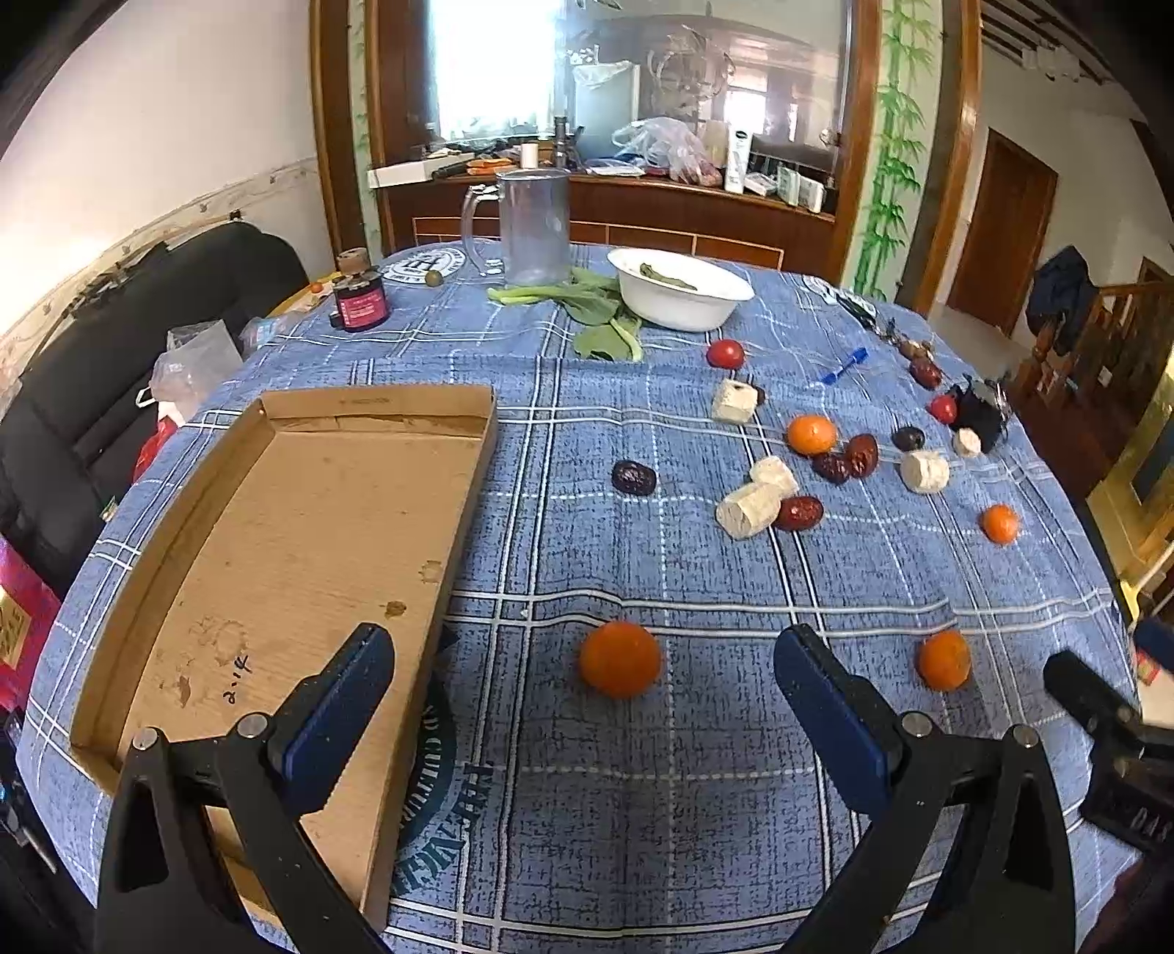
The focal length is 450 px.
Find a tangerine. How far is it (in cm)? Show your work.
Position in the image: (617, 654)
Opposite edges: (592, 686), (647, 631)
Apparent size = √((647 - 592)² + (686 - 631)²) = 78 px
Physical size ≈ 3.2 cm
Depth = focal length · physical size / apparent size = 450 · 3.2 / 78 = 18.5 cm
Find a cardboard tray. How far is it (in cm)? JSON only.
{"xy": [328, 514], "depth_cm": 24.7}
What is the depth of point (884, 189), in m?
0.726
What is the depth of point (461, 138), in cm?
99.3
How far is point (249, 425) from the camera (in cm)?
27.4
